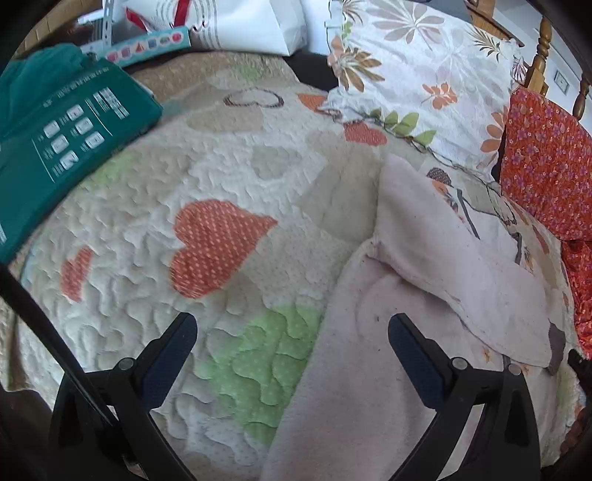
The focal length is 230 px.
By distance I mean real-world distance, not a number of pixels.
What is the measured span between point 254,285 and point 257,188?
0.105 metres

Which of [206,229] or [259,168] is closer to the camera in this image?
[206,229]

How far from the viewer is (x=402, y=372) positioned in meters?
0.137

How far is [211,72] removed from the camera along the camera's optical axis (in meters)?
0.353

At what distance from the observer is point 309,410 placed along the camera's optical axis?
4.46 inches

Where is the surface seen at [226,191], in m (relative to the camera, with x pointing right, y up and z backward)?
(-0.063, 0.054, -0.206)

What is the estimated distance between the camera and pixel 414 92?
1.031ft

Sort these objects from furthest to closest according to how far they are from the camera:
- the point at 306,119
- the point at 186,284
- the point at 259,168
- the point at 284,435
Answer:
the point at 306,119, the point at 259,168, the point at 186,284, the point at 284,435

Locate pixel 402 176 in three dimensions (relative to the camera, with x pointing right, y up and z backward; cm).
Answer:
(12.8, 8.4, -23.5)

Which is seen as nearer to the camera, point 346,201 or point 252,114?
point 346,201

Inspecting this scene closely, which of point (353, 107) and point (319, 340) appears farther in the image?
point (353, 107)

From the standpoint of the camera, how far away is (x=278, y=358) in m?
0.131

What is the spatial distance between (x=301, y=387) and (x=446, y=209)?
207 millimetres

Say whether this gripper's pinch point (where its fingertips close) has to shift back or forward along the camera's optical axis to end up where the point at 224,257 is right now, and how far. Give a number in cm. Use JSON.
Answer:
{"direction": "forward", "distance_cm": 3.5}

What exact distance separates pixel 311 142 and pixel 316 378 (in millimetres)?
281

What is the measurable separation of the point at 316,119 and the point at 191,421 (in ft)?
1.356

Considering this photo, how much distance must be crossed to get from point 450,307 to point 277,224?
0.574 feet

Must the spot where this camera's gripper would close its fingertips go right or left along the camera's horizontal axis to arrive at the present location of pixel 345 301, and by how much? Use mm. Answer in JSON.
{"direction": "right", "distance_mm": 38}

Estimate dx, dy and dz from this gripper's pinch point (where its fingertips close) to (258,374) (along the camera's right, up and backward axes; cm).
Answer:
(-2.1, -4.2, 0.7)

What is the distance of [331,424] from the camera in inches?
4.38

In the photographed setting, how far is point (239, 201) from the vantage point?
0.201 m

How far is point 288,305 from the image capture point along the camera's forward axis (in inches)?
6.03

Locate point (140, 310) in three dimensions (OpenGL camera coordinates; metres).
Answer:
(-0.106, -0.043, -0.128)

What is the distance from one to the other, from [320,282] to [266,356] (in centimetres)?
7.0

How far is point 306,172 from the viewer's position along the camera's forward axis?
244 millimetres

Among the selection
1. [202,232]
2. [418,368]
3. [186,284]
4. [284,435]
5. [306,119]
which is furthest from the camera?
[306,119]

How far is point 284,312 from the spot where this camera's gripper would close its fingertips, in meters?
0.021
